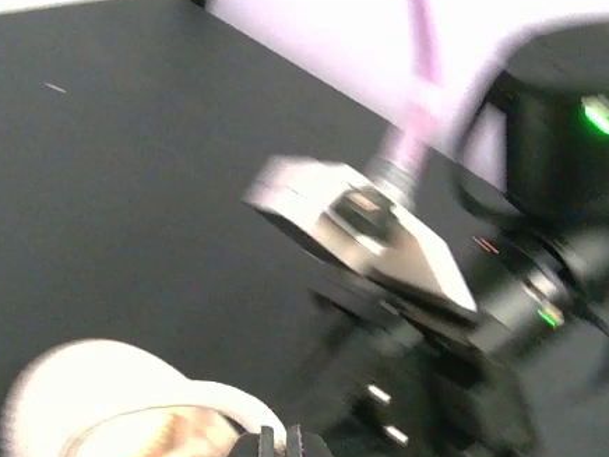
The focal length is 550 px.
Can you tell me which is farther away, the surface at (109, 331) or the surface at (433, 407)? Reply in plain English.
Measured from the camera, the farther of the surface at (109, 331) and the surface at (433, 407) is the surface at (109, 331).
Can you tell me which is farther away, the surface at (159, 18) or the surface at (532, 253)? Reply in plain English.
Measured from the camera, the farther of the surface at (159, 18) and the surface at (532, 253) is the surface at (159, 18).
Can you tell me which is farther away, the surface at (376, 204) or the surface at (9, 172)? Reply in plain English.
Measured from the camera, the farther of the surface at (376, 204) and the surface at (9, 172) is the surface at (9, 172).
